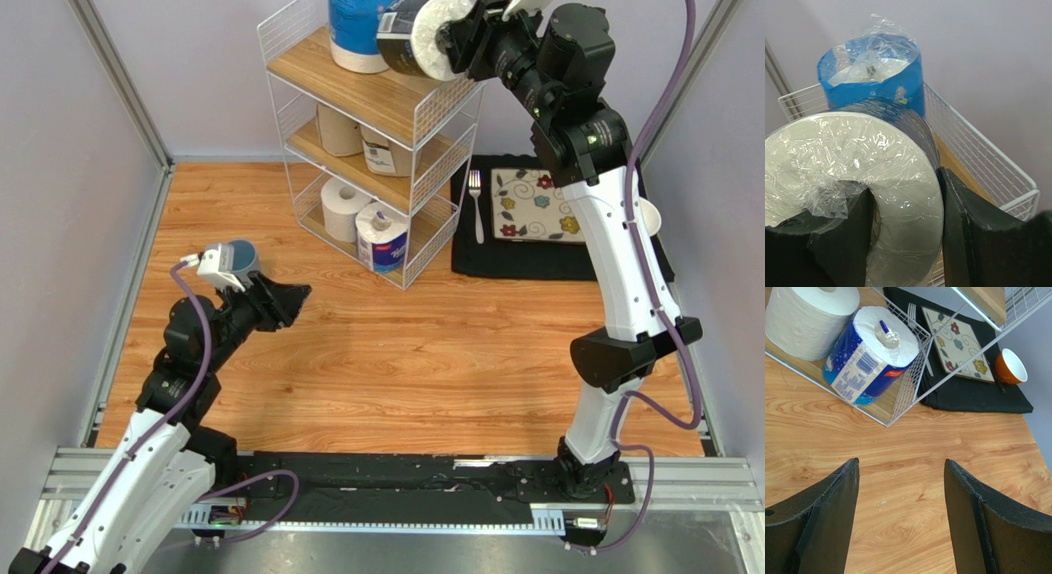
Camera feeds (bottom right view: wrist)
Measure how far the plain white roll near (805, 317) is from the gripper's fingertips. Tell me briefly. The distance separating the plain white roll near (805, 317) from the fingertips is 10.9 inches.
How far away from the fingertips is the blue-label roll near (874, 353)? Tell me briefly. The gap between the jaw tips and the blue-label roll near (874, 353) is about 8.7 inches.
